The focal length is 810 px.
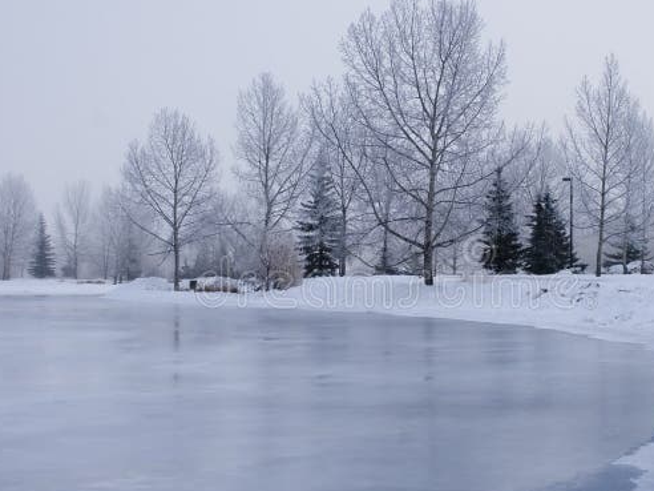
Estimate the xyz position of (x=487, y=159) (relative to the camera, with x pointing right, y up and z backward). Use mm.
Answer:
(6240, 3378, -31340)

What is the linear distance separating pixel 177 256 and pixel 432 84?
66.0 ft

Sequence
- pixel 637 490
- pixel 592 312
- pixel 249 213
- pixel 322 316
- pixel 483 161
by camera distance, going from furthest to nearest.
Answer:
pixel 249 213, pixel 483 161, pixel 322 316, pixel 592 312, pixel 637 490

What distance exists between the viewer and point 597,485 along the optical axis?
16.9 ft

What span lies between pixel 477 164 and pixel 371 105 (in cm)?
461

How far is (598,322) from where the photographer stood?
809 inches

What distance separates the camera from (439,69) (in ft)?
99.6

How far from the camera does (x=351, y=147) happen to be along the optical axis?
33.2 metres

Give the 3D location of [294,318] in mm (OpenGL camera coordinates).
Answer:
(-967, -2185, -24350)

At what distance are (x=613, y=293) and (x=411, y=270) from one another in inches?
845

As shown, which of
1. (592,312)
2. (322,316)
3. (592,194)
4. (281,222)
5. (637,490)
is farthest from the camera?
(281,222)

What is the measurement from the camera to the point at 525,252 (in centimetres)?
4138

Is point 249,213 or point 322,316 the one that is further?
point 249,213

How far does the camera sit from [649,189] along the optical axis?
40.6m

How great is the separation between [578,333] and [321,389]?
408 inches

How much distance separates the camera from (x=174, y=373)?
1120 cm

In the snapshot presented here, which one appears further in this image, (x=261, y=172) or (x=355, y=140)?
(x=261, y=172)

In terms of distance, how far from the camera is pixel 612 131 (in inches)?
1428

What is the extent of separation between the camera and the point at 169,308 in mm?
31742

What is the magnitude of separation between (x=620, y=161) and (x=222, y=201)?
23.4 meters

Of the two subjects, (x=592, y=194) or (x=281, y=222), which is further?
(x=281, y=222)

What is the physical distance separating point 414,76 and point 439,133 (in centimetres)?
236

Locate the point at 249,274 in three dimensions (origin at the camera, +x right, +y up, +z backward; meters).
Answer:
(-3.90, -1.48, -41.33)
